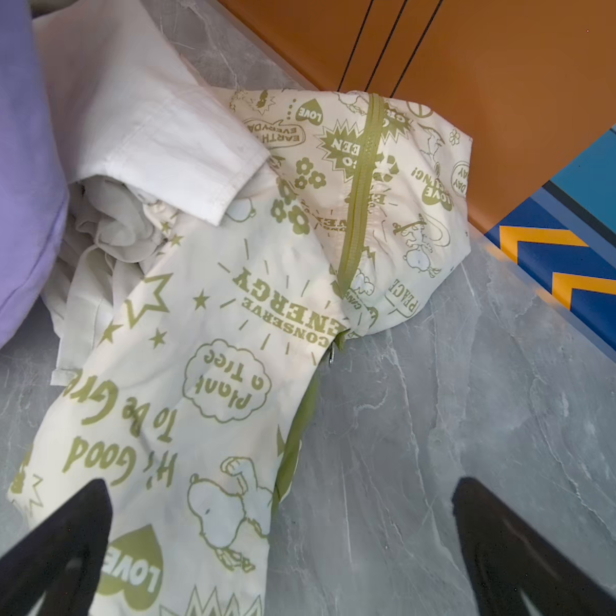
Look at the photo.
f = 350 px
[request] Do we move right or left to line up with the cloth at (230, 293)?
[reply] Left
